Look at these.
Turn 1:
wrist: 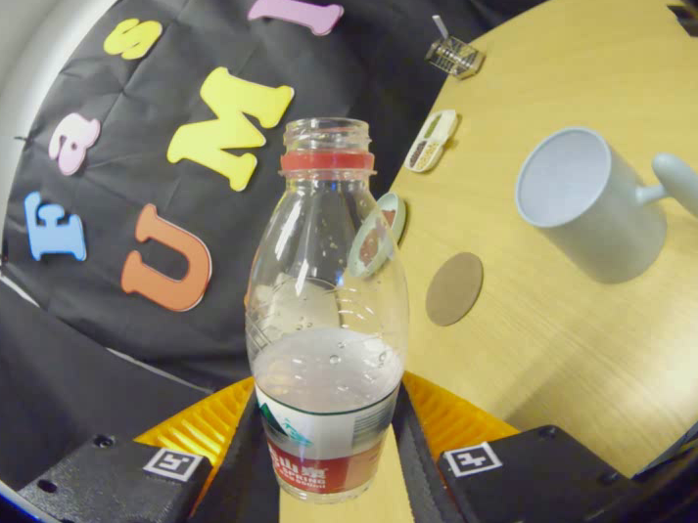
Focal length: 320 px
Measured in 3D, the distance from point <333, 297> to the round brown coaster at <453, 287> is 12.9 inches.
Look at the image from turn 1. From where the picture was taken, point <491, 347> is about 11.1 inches away.
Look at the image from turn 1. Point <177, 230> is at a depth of 32.0 inches.
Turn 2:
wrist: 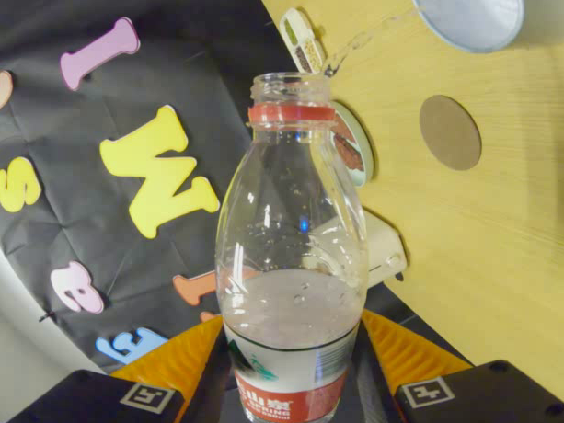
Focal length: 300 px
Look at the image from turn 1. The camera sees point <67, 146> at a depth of 26.5 inches.
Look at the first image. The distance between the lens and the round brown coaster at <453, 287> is 15.4 inches.
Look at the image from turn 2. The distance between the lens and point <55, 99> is 27.2 inches.
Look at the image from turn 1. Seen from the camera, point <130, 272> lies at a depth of 31.9 inches.
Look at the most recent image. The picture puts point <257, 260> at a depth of 3.9 inches.
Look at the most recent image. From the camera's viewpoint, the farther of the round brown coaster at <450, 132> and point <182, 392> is the round brown coaster at <450, 132>.
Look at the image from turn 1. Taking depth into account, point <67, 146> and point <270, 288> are 47.0 inches apart.
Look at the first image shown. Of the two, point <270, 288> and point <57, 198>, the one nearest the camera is point <270, 288>.
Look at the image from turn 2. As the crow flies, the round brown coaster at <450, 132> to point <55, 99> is 42.4 inches.
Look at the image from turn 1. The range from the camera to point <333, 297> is 3.8 inches.
